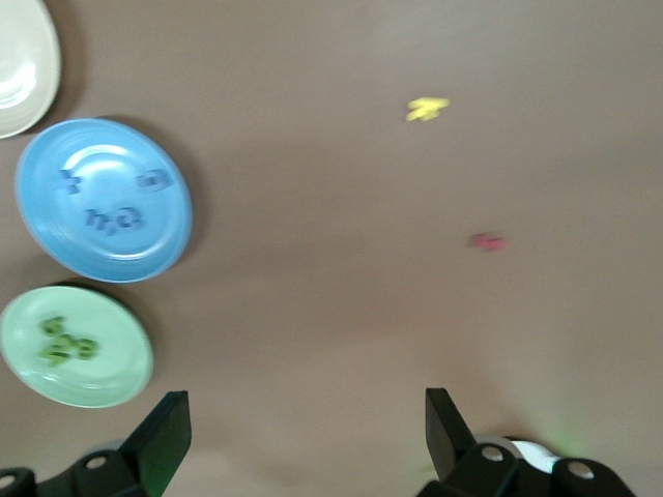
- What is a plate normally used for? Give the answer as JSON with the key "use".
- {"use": "holding or serving food"}
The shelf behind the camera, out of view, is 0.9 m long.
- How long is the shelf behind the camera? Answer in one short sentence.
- The shelf behind the camera is 0.9 m long.
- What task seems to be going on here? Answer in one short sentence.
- Small letter- or number-shaped pieces seem to be getting sorted by colour onto plates.
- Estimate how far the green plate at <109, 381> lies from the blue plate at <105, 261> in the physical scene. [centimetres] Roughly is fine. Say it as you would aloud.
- Nineteen centimetres
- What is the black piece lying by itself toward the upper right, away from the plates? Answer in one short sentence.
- The piece lying toward the upper right is yellow, not black, and it looks like a small letter- or number-shaped piece.
